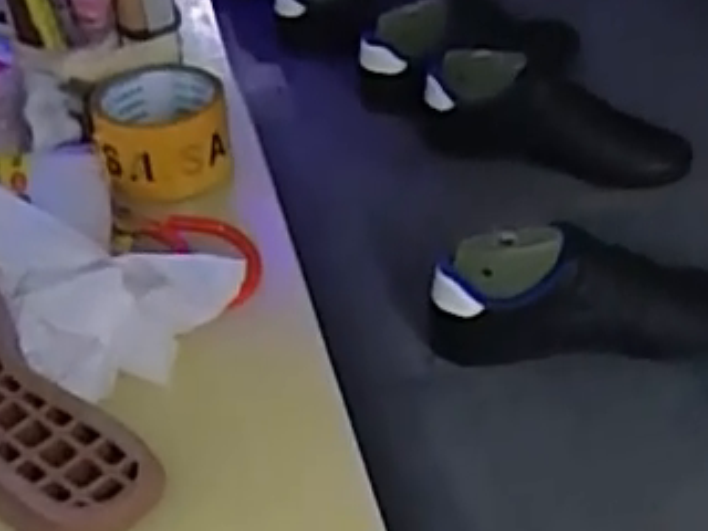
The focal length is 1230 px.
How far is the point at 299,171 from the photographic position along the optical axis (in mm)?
1107

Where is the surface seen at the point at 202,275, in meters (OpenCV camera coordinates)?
(-0.088, 0.006, 0.722)

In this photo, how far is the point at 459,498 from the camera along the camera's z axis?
732mm

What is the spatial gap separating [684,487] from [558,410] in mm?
94

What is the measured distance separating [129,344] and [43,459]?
105 millimetres

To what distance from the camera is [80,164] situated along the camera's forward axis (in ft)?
2.75

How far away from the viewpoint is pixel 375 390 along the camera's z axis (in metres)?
0.80

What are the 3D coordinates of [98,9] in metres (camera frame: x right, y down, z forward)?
(-0.187, -0.187, 0.905)

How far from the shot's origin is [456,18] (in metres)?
1.00

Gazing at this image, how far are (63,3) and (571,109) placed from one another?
0.39 metres

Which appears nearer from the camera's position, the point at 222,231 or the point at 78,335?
the point at 78,335

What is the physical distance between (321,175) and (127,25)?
26.5cm

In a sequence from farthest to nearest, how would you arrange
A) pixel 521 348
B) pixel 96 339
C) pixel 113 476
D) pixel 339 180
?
pixel 339 180 > pixel 521 348 > pixel 96 339 > pixel 113 476

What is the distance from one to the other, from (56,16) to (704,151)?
54.0 cm

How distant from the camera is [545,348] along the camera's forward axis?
0.79 meters

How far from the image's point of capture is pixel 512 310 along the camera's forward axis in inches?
30.76

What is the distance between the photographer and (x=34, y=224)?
0.75m

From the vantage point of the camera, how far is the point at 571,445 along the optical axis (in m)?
0.74

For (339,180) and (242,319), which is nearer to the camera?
(242,319)

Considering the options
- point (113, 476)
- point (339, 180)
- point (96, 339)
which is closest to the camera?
point (113, 476)

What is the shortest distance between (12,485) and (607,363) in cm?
37.7

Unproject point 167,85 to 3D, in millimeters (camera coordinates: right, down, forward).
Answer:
(-132, -127, 873)

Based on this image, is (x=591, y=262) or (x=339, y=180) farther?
(x=339, y=180)
